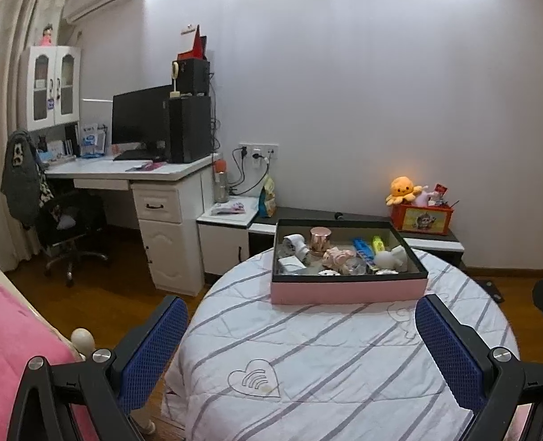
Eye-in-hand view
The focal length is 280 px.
[request] What is the direct line distance between the white bottle at x=292, y=245 and the striped cloth at x=332, y=391, in m? Reply in plain English.
[reply] The Euclidean distance from the white bottle at x=292, y=245 to the striped cloth at x=332, y=391 measures 0.32 meters.
[request] checking depth order, the office chair at x=68, y=227 or the white bottle at x=292, y=245 nearer the camera? Reply in plain English.
[reply] In the depth comparison of the office chair at x=68, y=227 and the white bottle at x=292, y=245, the closer one is the white bottle.
[request] The white round toy at x=390, y=258 — depth, in m? Reply in plain English.
[reply] From where the picture was taken, the white round toy at x=390, y=258 is about 0.51 meters away.
[request] Tell me the distance between the camera and the striped cloth at x=332, y=391. I need it in m. Reply in plain English.
[reply] The range from the camera to the striped cloth at x=332, y=391 is 0.29 meters.
[request] Please compute the straight-line distance between the white round toy at x=390, y=258 and the pink cup at x=318, y=239. I need it in m. Reply in plain English.
[reply] Taking depth into account, the white round toy at x=390, y=258 and the pink cup at x=318, y=239 are 0.16 meters apart.
[request] Estimate depth: the pink cup at x=318, y=239. I need it in m. Reply in plain English.
[reply] The depth of the pink cup at x=318, y=239 is 0.58 meters.
[request] Depth of the white desk at x=140, y=178 from the viewer, in m? Reply in plain English.
[reply] In camera coordinates, the white desk at x=140, y=178 has a depth of 1.28 meters.
